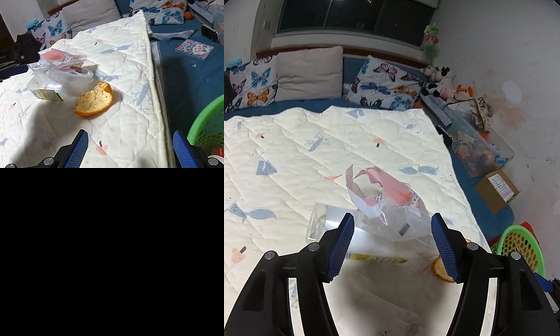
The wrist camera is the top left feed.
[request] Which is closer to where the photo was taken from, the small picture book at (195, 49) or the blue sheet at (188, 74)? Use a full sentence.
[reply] In this photo, of the small picture book at (195, 49) and the blue sheet at (188, 74), the one closer to the camera is the blue sheet.
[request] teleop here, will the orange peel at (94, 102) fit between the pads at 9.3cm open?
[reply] Yep
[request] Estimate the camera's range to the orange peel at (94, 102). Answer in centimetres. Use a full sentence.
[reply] Seen from the camera, the orange peel at (94, 102) lies at a depth of 23.7cm.
